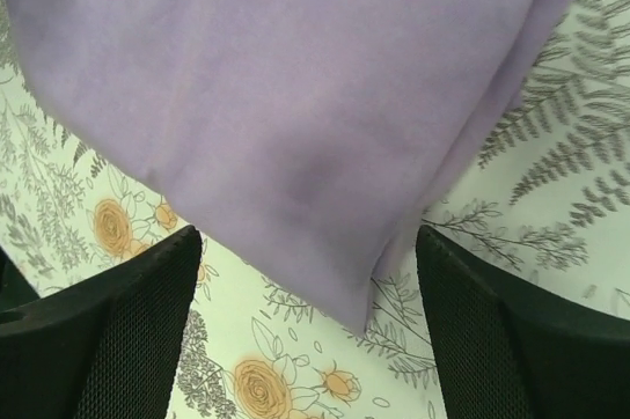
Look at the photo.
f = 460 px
If a hook dragged the flowered cover at column 566, row 201 horizontally until it reached the nearer side edge of the picture, would it move right or left?
Right
Could the gripper sweep through the whole left half of the photo and hit the part of the flowered cover at column 566, row 201?
No
